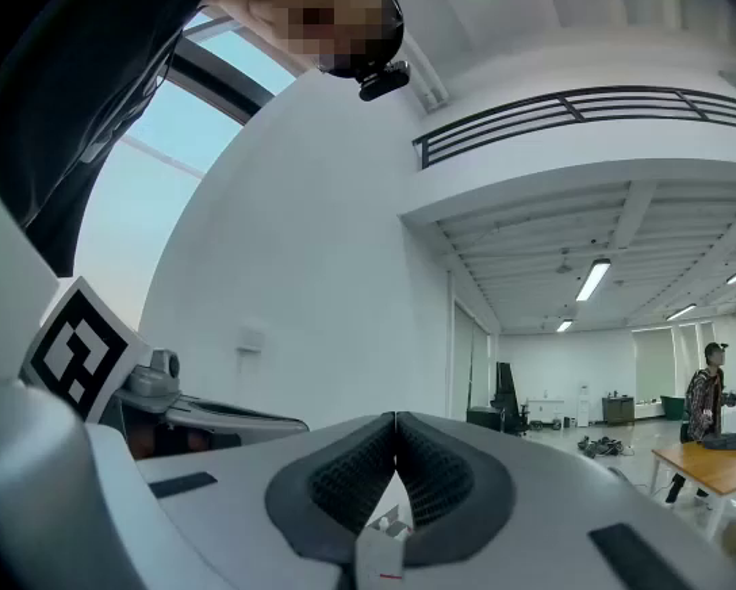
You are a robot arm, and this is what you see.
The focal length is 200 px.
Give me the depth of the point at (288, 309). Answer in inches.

~32.9 in

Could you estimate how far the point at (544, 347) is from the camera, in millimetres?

~4060 mm

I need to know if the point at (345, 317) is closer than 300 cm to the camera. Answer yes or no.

yes

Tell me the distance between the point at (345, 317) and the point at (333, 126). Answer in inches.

~48.6 in

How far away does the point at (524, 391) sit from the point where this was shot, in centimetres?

~401.5 cm

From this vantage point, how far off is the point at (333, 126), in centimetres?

~116.4 cm

